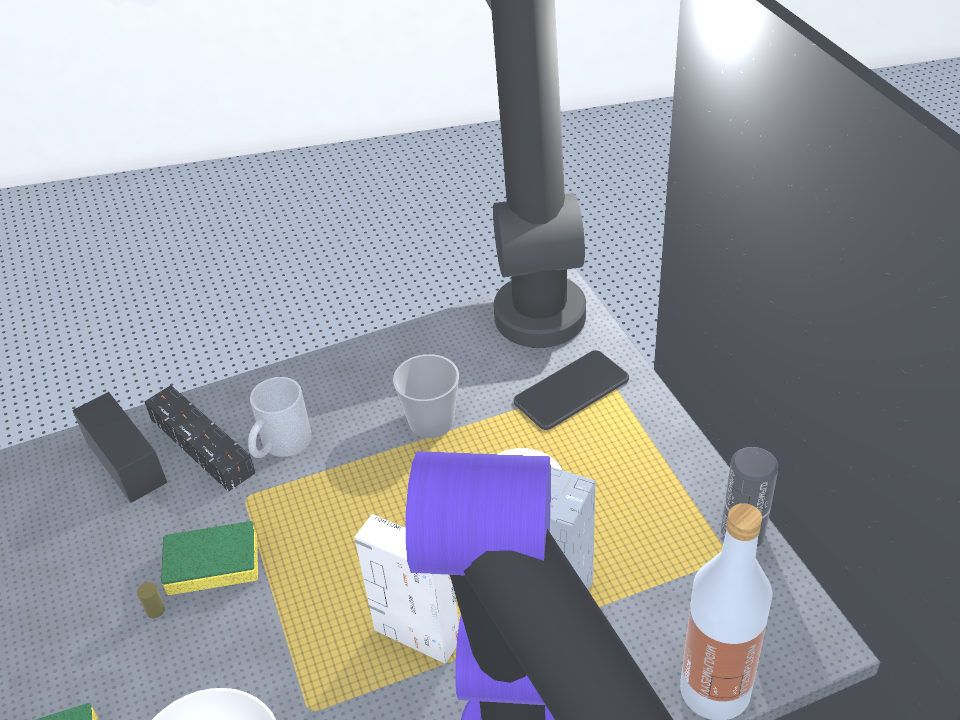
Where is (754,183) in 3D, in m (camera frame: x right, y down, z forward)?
(0.363, -0.234, 1.496)

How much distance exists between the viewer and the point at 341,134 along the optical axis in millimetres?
3699

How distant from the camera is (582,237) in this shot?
152.5cm

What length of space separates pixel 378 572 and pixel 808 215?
683 mm

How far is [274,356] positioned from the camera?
2991 millimetres

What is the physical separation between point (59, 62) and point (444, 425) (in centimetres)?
243.0

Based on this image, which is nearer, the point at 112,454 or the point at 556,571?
the point at 556,571

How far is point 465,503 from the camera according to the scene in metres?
0.75

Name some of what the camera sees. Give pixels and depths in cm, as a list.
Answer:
- mug (281, 425): 146.8 cm
- phone (570, 389): 155.8 cm

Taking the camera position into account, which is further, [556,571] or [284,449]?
[284,449]

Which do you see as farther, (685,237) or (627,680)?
(685,237)

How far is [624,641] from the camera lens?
128.0 cm

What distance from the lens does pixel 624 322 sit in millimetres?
3011

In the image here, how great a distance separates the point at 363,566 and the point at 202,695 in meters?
0.22

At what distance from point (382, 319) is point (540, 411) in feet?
5.22

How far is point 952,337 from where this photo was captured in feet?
3.98

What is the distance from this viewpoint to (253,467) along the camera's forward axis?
4.861 ft

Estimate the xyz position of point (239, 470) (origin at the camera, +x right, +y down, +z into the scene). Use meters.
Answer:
(-0.312, 0.143, 1.465)
